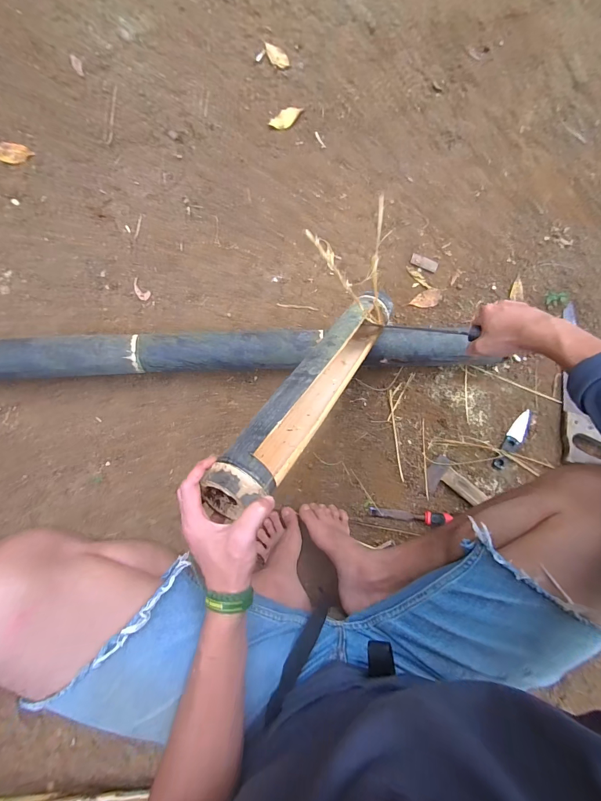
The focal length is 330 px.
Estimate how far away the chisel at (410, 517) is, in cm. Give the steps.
Opposite edges: (368, 512), (451, 521)
Real span across the view ≈ 17.5 cm
Span in pixels = √((451 − 368)² + (521 − 512)²) = 83 px
Depth = focal length × real span ÷ span in pixels = 330 × 17.5 ÷ 83 = 69.6 cm
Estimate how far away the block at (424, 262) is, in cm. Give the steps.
Opposite edges: (410, 258), (437, 268)
Real span across the view ≈ 6.9 cm
Span in pixels = √((437 − 410)² + (268 − 258)²) = 29 px
Depth = focal length × real span ÷ span in pixels = 330 × 6.9 ÷ 29 = 78.5 cm
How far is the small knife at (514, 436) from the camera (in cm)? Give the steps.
Opposite edges: (531, 412), (494, 468)
Real span across the view ≈ 14.8 cm
Span in pixels = √((531 − 494)² + (468 − 412)²) = 67 px
Depth = focal length × real span ÷ span in pixels = 330 × 14.8 ÷ 67 = 72.9 cm
